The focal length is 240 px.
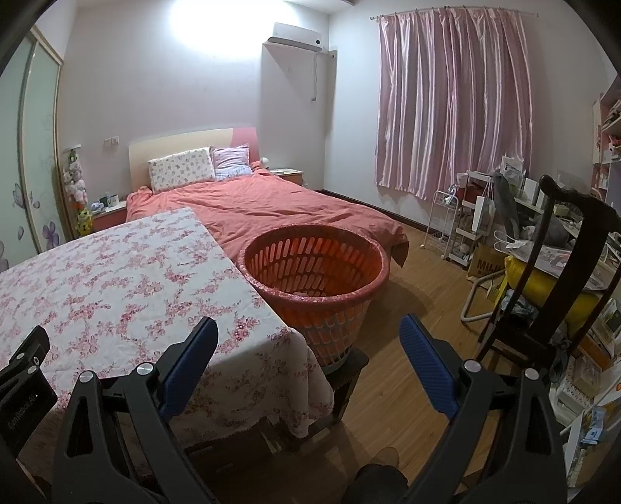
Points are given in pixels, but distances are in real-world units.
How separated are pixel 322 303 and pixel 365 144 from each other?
284.0 centimetres

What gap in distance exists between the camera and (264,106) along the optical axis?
2.442 m

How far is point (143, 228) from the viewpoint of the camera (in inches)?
19.56

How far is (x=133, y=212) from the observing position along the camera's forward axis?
4.734 feet

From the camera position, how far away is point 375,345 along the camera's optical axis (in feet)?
3.512

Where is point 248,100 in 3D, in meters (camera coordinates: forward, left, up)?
(2.292, 0.721, 1.749)

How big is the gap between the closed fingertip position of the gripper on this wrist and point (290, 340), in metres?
0.134

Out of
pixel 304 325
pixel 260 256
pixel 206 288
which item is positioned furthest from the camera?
pixel 260 256

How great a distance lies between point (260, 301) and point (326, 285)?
306 millimetres

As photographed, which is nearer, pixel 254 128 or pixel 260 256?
pixel 260 256

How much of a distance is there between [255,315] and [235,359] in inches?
2.52

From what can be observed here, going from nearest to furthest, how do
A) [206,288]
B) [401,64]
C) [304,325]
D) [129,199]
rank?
[206,288] → [304,325] → [129,199] → [401,64]

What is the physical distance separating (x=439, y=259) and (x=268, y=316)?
1943mm

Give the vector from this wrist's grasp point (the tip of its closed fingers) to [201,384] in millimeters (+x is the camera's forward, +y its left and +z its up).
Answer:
(60, 108, -92)

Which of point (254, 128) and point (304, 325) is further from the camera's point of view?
point (254, 128)

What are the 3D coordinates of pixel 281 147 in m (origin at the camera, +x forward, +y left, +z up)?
(2.802, 0.373, 1.315)

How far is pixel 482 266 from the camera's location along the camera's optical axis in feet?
4.834

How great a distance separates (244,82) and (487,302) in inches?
123.72

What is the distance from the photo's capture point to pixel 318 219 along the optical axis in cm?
122.5

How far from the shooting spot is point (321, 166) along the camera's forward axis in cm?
329.5

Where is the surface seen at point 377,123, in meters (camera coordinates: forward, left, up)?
(2.469, -0.783, 1.516)

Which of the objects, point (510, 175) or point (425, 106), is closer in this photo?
point (510, 175)

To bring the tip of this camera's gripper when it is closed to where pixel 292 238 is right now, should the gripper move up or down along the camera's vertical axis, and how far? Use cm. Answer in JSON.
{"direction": "up", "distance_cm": 6.6}

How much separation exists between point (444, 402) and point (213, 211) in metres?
1.516

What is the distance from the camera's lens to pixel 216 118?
216.6 cm

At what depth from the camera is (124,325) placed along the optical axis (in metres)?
0.222

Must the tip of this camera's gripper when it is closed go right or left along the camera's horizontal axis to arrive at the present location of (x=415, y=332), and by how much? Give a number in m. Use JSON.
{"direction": "right", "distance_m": 0.044}
